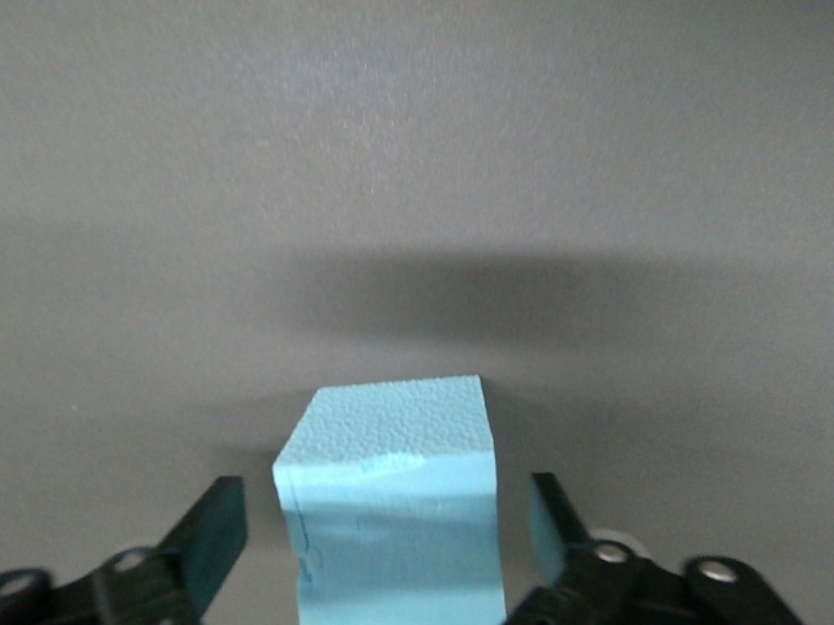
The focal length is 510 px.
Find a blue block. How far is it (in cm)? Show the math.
Position in the image: (383, 472)
Edges: (286, 515), (495, 499)
Apparent size = sqrt((495 - 286)**2 + (515 - 499)**2) = 210 px
Actual size ~ 5.4 cm
Depth = focal length * actual size / apparent size = 510 * 5.4 / 210 = 13.1 cm
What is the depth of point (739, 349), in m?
0.178
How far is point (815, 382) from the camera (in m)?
0.180
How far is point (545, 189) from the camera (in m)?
0.167
